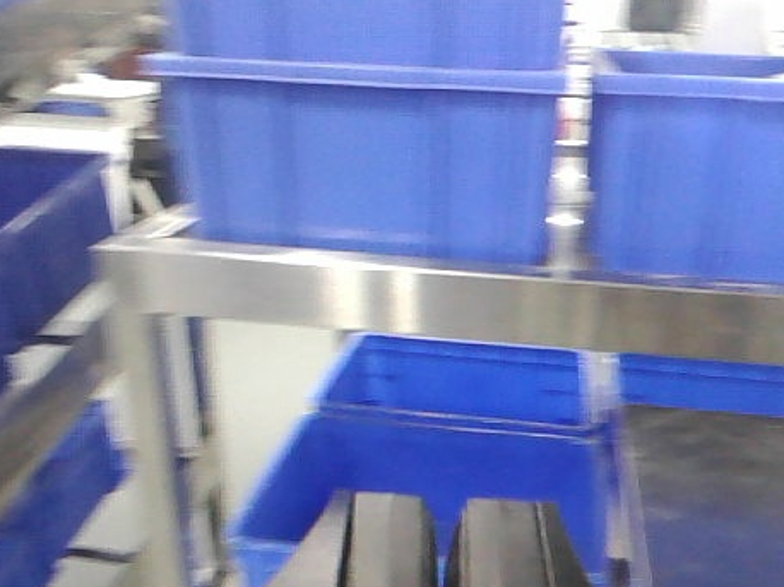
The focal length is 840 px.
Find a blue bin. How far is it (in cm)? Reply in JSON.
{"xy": [380, 160], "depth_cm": 71.8}
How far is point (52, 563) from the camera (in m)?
1.345
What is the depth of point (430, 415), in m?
1.205
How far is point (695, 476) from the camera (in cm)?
60.6
